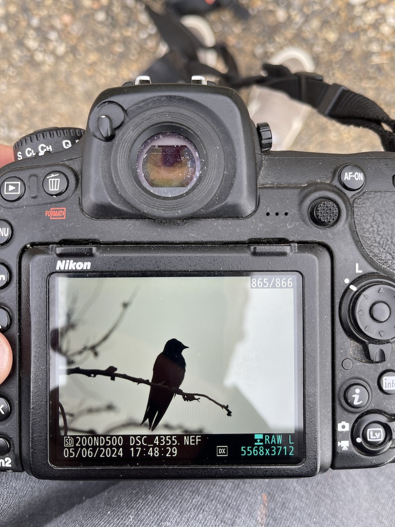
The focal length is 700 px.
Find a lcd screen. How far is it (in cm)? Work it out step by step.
Pixel: (177, 369)
Endpoints: (50, 371), (301, 367)
Apparent size = sqrt((301 - 50)^2 + (371 - 367)^2) = 251 px
Actual size ≈ 6.8 cm
Depth = focal length * actual size / apparent size = 700 * 6.8 / 251 = 19.0 cm
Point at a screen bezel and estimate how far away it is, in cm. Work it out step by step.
Pixel: (186, 263)
Endpoints: (23, 348), (329, 339)
Apparent size = sqrt((329 - 23)^2 + (348 - 339)^2) = 306 px
Actual size ≈ 8.3 cm
Depth = focal length * actual size / apparent size = 700 * 8.3 / 306 = 19.0 cm
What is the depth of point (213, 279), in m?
0.190
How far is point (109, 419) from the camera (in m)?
0.191
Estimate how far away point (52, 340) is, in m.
0.190
